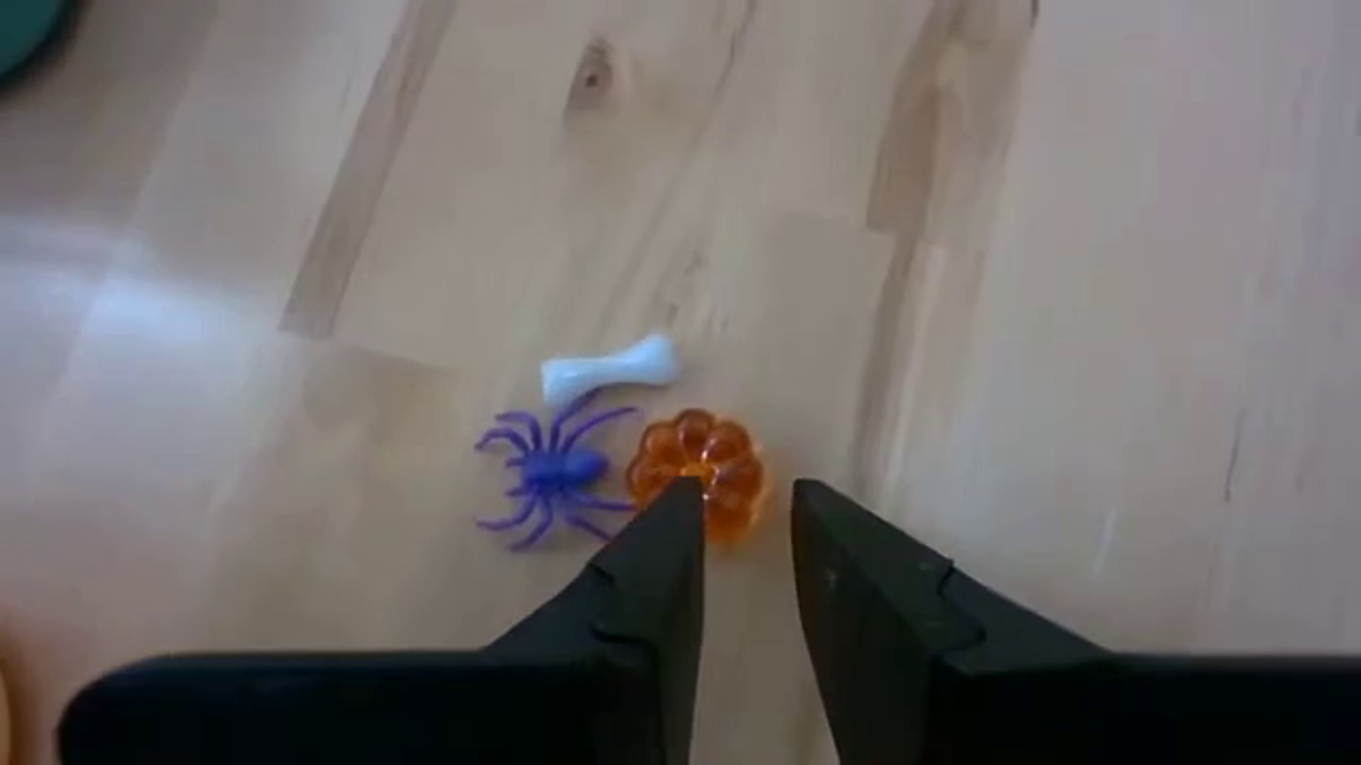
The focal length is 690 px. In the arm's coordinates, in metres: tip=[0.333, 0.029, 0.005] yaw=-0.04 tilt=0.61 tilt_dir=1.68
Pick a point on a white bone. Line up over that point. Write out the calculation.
White bone: at (641, 364)
Spot straight below the gripper: (751, 513)
Error right in the picture ≈ -0.019 m
Error up in the picture ≈ 0.028 m
Picture right, in the arm's axes = (cos(yaw), sin(yaw)) = (cos(-0.04), sin(-0.04)) = (0.999, -0.040)
Picture up, in the arm's axes = (-sin(yaw), cos(yaw)) = (0.040, 0.999)
Move = error right × picture right + error up × picture up = -0.019 × (0.999, -0.040) + 0.028 × (0.040, 0.999) = (-0.018, 0.029) m
Target = tip + move = (0.333, 0.029) + (-0.018, 0.029) = (0.315, 0.058) m
Length of the move = √((-0.018)² + 0.029²) = 0.034 m
Lined up already (within 0.02 m)? 0.034 ≥ 0.02, so no
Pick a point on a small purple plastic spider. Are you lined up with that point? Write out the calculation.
Small purple plastic spider: at (560, 468)
Spot straight below the gripper: (751, 513)
Error right in the picture ≈ -0.034 m
Error up in the picture ≈ 0.009 m
Picture right, in the arm's axes = (cos(yaw), sin(yaw)) = (cos(-0.04), sin(-0.04)) = (0.999, -0.040)
Picture up, in the arm's axes = (-sin(yaw), cos(yaw)) = (0.040, 0.999)
Move = error right × picture right + error up × picture up = -0.034 × (0.999, -0.040) + 0.009 × (0.040, 0.999) = (-0.034, 0.010) m
Target = tip + move = (0.333, 0.029) + (-0.034, 0.010) = (0.299, 0.039) m
Length of the move = √((-0.034)² + 0.010²) = 0.035 m
Lined up (within 0.02 m)? 0.035 ≥ 0.02, so no
